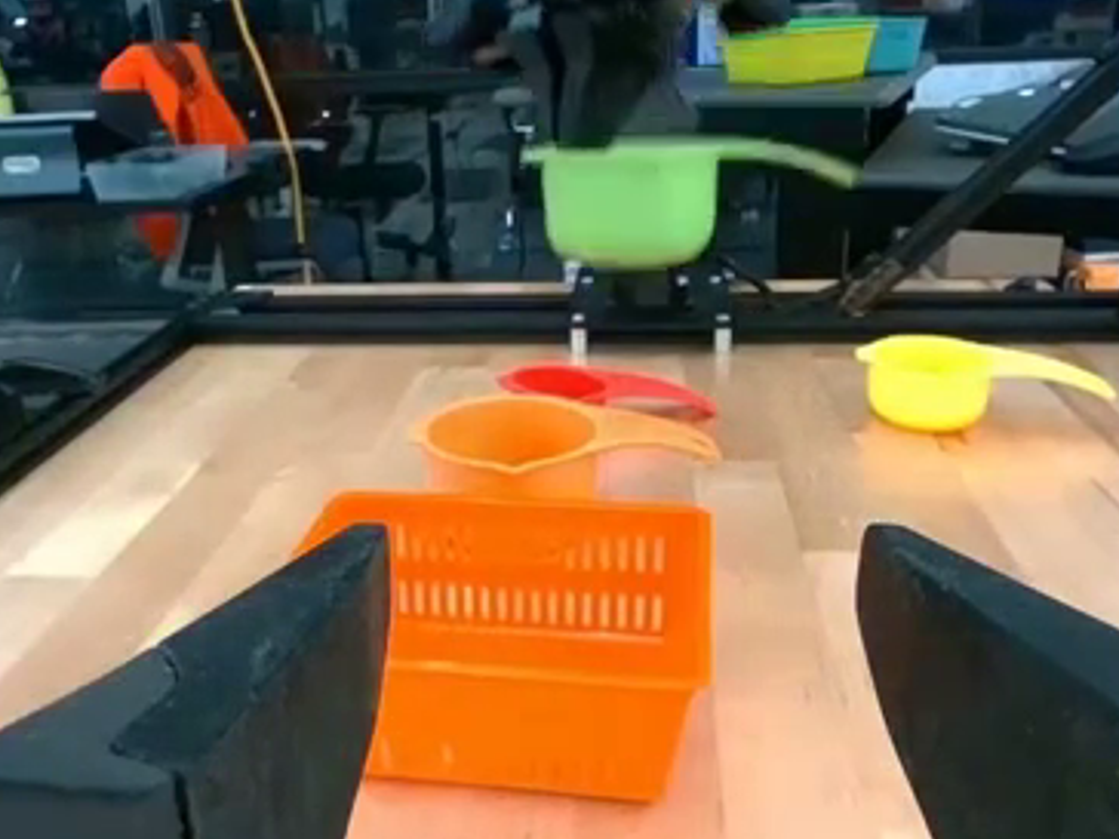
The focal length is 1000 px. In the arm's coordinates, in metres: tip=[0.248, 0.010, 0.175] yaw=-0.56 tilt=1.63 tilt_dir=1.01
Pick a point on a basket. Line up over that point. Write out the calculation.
Basket: at (521, 631)
Spot straight below the gripper: below the image
Error right in the image ≈ -0.018 m
Error up in the image ≈ 0.262 m
Image right, in the arm's axes = (cos(yaw), sin(yaw)) = (cos(-0.56), sin(-0.56)) = (0.847, -0.531)
Image up, in the arm's axes = (-sin(yaw), cos(yaw)) = (0.531, 0.847)
Move = error right × image right + error up × image up = -0.018 × (0.847, -0.531) + 0.262 × (0.531, 0.847) = (0.124, 0.231) m
Goal = tip + move = (0.248, 0.010) + (0.124, 0.231) = (0.372, 0.241) m
Distance to move = √(0.124² + 0.231²) = 0.262 m
Lined up before moving (within 0.02 m)? 0.262 ≥ 0.02, so no
